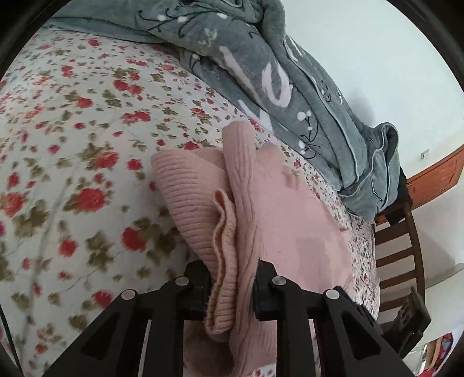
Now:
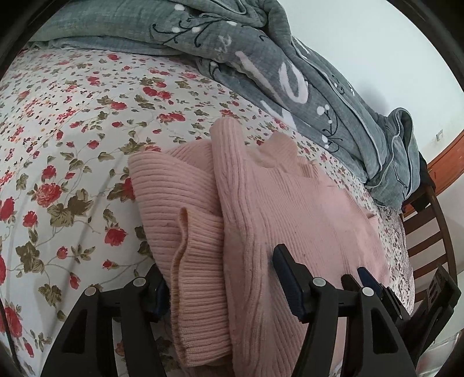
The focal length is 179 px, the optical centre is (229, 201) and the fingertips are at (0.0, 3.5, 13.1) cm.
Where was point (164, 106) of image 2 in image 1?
[132, 103]
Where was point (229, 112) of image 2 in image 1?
[201, 110]
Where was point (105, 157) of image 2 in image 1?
[63, 164]
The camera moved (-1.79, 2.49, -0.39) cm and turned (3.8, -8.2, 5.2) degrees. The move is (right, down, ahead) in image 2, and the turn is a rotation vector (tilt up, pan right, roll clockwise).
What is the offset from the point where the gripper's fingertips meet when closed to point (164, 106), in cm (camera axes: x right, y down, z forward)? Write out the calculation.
In image 1: (132, 103)
Lens distortion: too large to triangulate
Estimated depth: about 18.9 cm
Right of the camera: about -8.0 cm
Down from the camera: about -11.9 cm
Offset = (right, down, depth) - fingertips = (-8.0, -11.9, 18.9) - (0.0, 3.5, 13.1) = (-8.0, -15.4, 5.8) cm
Would the fingertips close on that exact spot? no
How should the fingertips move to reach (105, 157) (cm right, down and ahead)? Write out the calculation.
In image 1: (63, 164)
Lens distortion: large, but it mostly cancels out here
Without the rotation = (63, 164) rotated by (-3.8, 8.2, -5.2) degrees = (105, 192)
Parallax in y = 192 - 157 = 35 px
Pixels from centre = 192 - 201 = -9 px
Depth = (focal length * move down - pixels from centre * move ahead) / parallax = (179 * 2.49 - (-9) * (-0.39)) / 35 = (445.71 - 3.51) / 35 = 442.2 / 35 = 12.6 cm
Right of the camera: about -10.8 cm
Down from the camera: about -3.9 cm
Offset = (right, down, depth) - fingertips = (-10.8, -3.9, 12.6) - (0.0, 3.5, 13.1) = (-10.8, -7.4, -0.5) cm
Would the fingertips close on that exact spot? no
